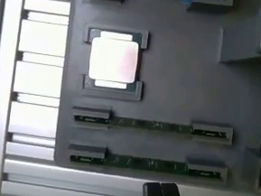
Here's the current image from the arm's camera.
The distance between the camera and the tray at pixel 204,89 comes out to 331 mm.
The distance between the camera and the point at 34,83 comes out to 341 mm.
In this image, the depth of the ram at pixel 146,161 is roughly 334 mm.
